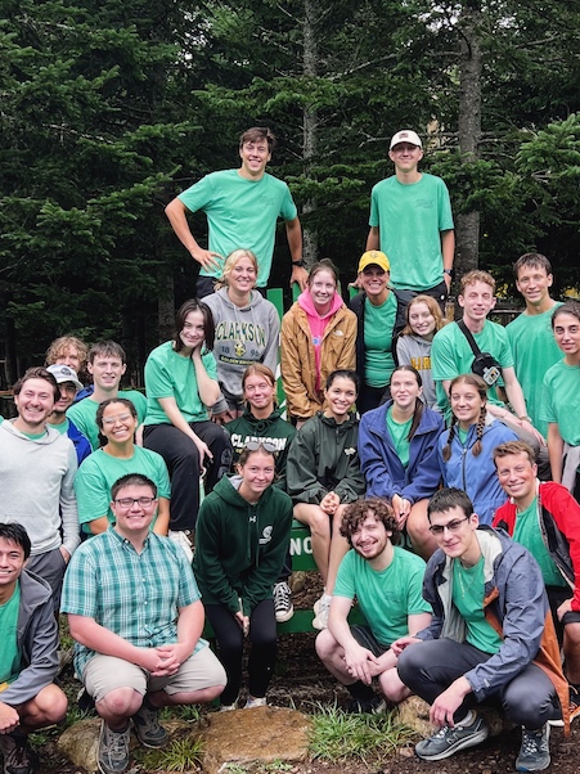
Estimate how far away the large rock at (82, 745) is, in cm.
472.3
